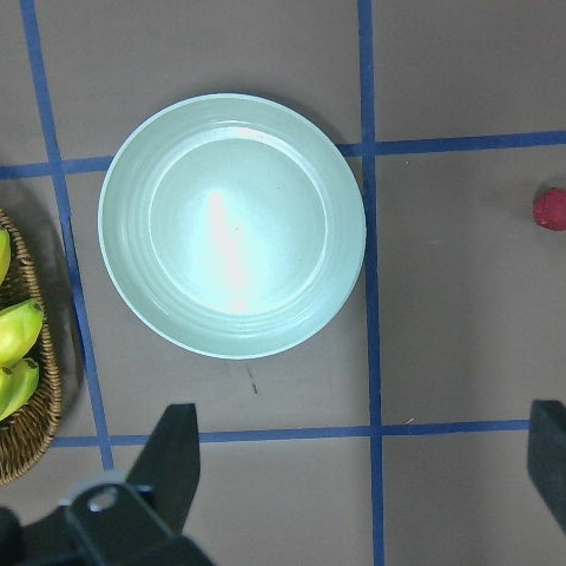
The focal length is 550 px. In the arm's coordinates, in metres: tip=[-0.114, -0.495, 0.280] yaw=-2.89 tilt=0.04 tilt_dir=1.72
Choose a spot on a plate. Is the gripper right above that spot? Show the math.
Plate: at (234, 224)
Going straight down, the gripper lands at: (347, 248)
Offset right in the picture ≈ -0.086 m
Offset up in the picture ≈ 0.017 m
Picture right, in the arm's axes = (cos(yaw), sin(yaw)) = (cos(-2.89), sin(-2.89)) = (-0.969, -0.249)
Picture up, in the arm's axes = (-sin(yaw), cos(yaw)) = (0.249, -0.969)
Move = offset right × picture right + offset up × picture up = -0.086 × (-0.969, -0.249) + 0.017 × (0.249, -0.969) = (0.088, 0.005) m
Goal = tip + move = (-0.114, -0.495) + (0.088, 0.005) = (-0.026, -0.490) m
Distance to move = √(0.088² + 0.005²) = 0.088 m
Lined up (within 0.02 m)? 0.088 ≥ 0.02, so no
